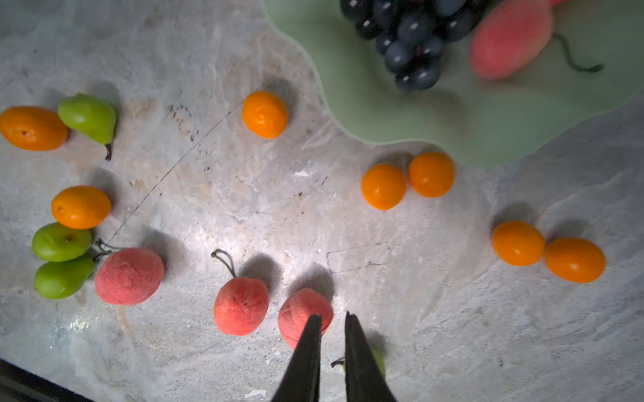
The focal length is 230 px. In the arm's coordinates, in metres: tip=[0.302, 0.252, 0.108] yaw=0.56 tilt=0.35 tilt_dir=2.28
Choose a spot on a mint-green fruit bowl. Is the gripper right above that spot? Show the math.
Mint-green fruit bowl: pixel (488, 120)
Going straight down, the gripper lands at: (334, 244)
Offset right in the picture ≈ 0.094 m
Offset up in the picture ≈ 0.088 m
Picture right, in the arm's axes = (cos(yaw), sin(yaw)) = (cos(0.56), sin(0.56)) = (0.847, 0.531)
Picture up, in the arm's axes = (-sin(yaw), cos(yaw)) = (-0.531, 0.847)
Move = offset right · picture right + offset up · picture up = 0.094 · (0.847, 0.531) + 0.088 · (-0.531, 0.847) = (0.033, 0.124) m
Goal = tip + move = (0.302, 0.252) + (0.033, 0.124) = (0.335, 0.376) m
Distance to move = √(0.033² + 0.124²) = 0.128 m
Lined up (within 0.02 m)? 0.128 ≥ 0.02, so no
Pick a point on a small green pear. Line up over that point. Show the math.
Small green pear: pixel (86, 113)
Going straight down, the gripper lands at: (334, 244)
Offset right in the picture ≈ -0.179 m
Offset up in the picture ≈ 0.098 m
Picture right, in the arm's axes = (cos(yaw), sin(yaw)) = (cos(0.56), sin(0.56)) = (0.847, 0.531)
Picture up, in the arm's axes = (-sin(yaw), cos(yaw)) = (-0.531, 0.847)
Move = offset right · picture right + offset up · picture up = -0.179 · (0.847, 0.531) + 0.098 · (-0.531, 0.847) = (-0.204, -0.012) m
Goal = tip + move = (0.302, 0.252) + (-0.204, -0.012) = (0.098, 0.240) m
Distance to move = √((-0.204)² + (-0.012)²) = 0.204 m
Lined up before moving (within 0.02 m)? 0.204 ≥ 0.02, so no
